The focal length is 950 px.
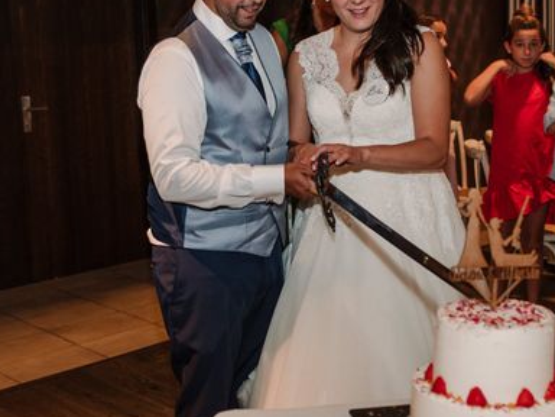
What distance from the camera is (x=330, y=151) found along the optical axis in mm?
2260

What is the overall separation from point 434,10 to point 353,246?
4007 mm

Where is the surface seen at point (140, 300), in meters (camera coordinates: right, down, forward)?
(-0.78, 0.52, 5.47)

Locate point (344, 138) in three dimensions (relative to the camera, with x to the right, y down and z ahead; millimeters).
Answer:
(188, -196, 2641)

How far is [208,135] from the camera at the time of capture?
2.38 meters

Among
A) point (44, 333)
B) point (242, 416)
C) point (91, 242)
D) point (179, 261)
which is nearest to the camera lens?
point (242, 416)

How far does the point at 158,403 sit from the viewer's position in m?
3.97

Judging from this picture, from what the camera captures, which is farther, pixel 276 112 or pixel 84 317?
pixel 84 317

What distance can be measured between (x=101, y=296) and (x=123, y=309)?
335 millimetres

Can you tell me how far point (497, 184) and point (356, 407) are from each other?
2.79m

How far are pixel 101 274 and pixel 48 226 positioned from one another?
461 millimetres

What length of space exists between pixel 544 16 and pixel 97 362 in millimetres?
3767

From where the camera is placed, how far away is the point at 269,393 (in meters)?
2.52

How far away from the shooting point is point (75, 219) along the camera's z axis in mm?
6028

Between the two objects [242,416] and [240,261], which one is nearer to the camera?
[242,416]

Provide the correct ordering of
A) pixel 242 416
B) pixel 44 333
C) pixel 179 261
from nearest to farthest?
1. pixel 242 416
2. pixel 179 261
3. pixel 44 333

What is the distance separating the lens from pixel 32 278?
5.91 metres

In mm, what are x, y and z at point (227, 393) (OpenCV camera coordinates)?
(-129, 482, 2493)

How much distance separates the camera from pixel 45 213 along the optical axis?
5.89m

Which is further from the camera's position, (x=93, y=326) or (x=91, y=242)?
(x=91, y=242)

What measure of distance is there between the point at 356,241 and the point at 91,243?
12.4 ft

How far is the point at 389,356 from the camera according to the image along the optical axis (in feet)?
8.26

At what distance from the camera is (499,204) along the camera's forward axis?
453 cm
